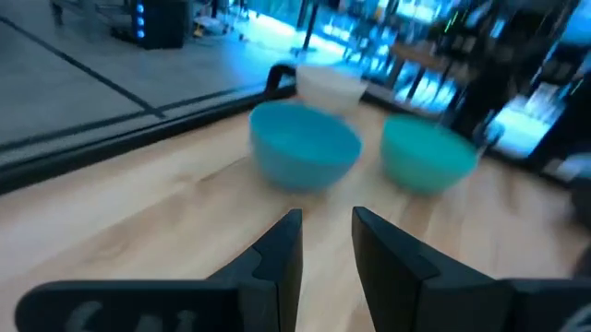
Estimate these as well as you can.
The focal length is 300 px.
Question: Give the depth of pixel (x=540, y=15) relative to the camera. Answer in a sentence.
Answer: In camera coordinates, pixel (x=540, y=15) has a depth of 0.469 m.

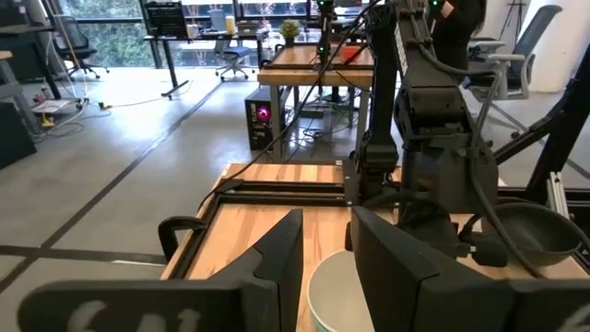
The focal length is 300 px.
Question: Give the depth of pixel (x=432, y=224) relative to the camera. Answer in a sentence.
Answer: In camera coordinates, pixel (x=432, y=224) has a depth of 0.329 m.

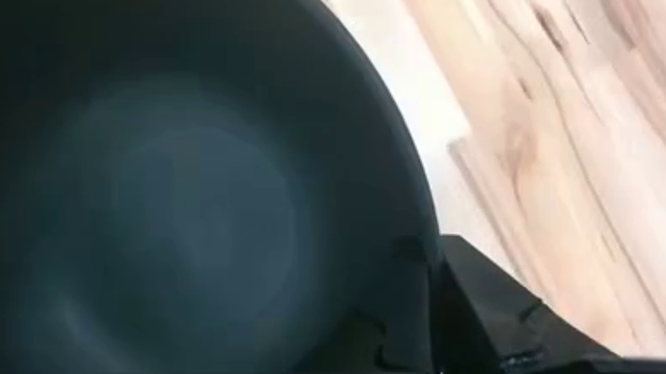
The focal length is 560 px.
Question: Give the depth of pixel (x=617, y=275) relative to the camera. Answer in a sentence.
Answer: In camera coordinates, pixel (x=617, y=275) has a depth of 0.343 m.

